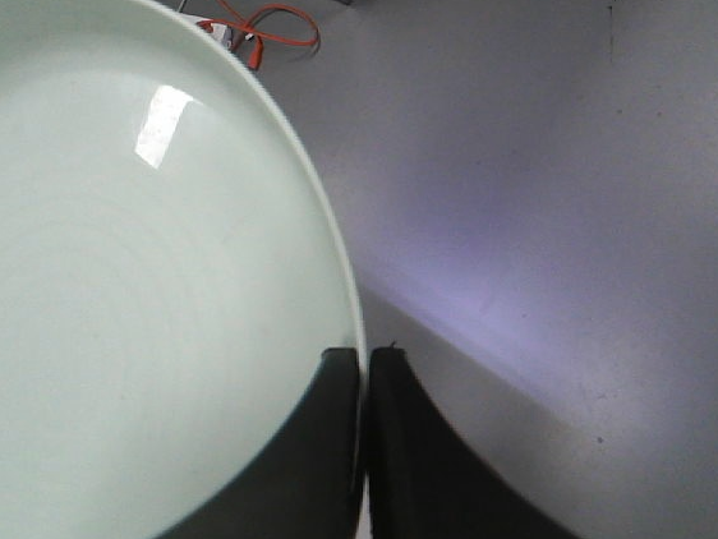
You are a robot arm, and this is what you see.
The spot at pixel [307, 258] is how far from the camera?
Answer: Approx. 6.2 inches.
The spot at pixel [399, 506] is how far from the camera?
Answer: Approx. 2.8 inches.
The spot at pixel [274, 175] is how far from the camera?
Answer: Approx. 6.4 inches.
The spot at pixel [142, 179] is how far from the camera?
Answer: Approx. 6.8 inches.
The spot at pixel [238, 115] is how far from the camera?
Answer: Approx. 6.5 inches.
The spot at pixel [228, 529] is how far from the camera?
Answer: Approx. 2.5 inches.
